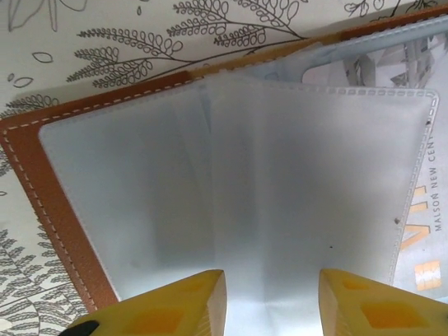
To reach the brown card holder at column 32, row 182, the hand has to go left.
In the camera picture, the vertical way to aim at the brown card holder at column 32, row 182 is up.
